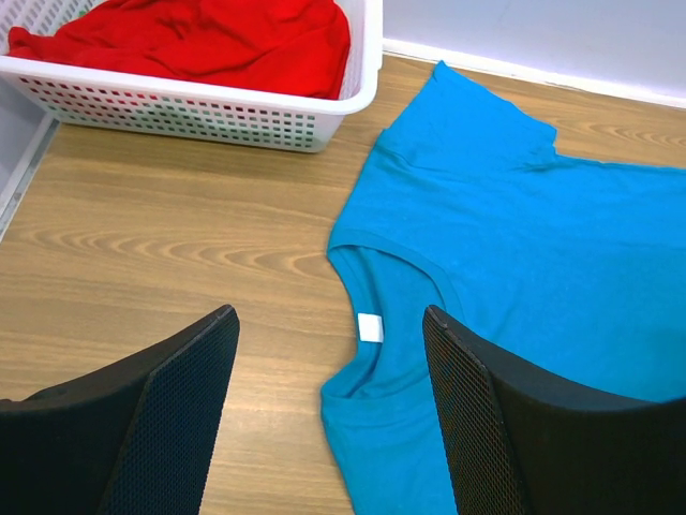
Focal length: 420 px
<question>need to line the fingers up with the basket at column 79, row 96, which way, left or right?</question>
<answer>left</answer>
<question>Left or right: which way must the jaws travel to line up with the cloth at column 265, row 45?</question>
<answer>left</answer>
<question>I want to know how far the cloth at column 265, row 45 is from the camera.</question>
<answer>approximately 0.435m</answer>
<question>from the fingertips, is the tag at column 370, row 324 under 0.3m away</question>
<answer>yes</answer>
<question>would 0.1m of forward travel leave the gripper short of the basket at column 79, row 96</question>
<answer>yes</answer>
